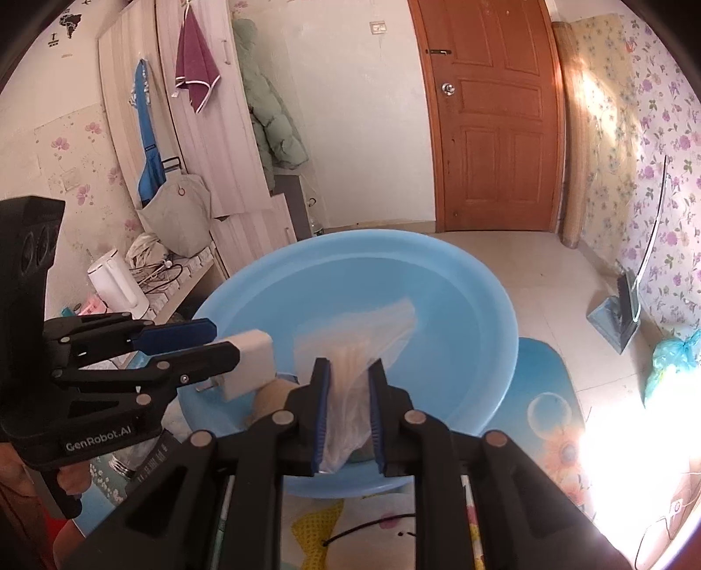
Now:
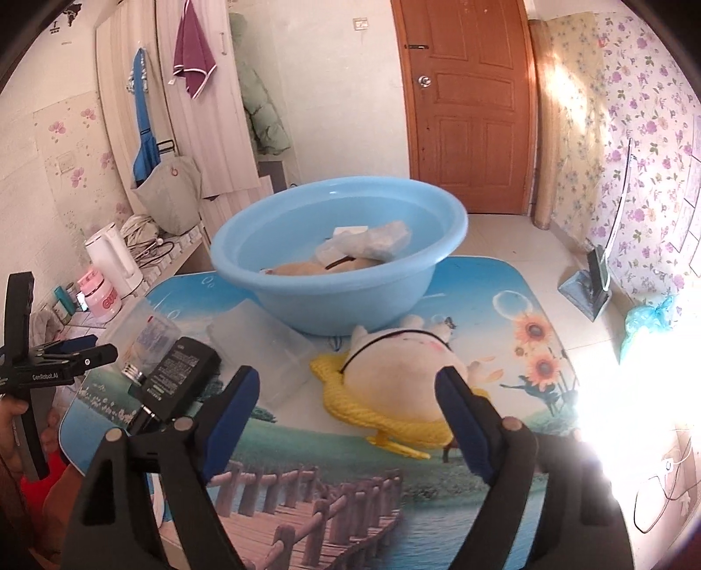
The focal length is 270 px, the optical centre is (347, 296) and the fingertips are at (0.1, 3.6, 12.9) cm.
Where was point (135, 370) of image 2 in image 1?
[122, 466]
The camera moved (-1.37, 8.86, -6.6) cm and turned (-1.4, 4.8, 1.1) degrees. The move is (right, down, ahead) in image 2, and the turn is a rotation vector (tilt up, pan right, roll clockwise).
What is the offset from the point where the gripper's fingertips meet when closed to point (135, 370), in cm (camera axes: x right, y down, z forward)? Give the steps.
Match in image 1: (122, 466)
Lens distortion: too large to triangulate
Depth by eye ≈ 20.0 cm
Right of the camera ≈ -21.2 cm
Down from the camera ≈ 7.4 cm
Offset = (right, down, depth) - fingertips = (-21.2, 7.4, 20.0) - (0.1, 3.6, 12.9) = (-21.3, 3.8, 7.1) cm
Between the fingers? no
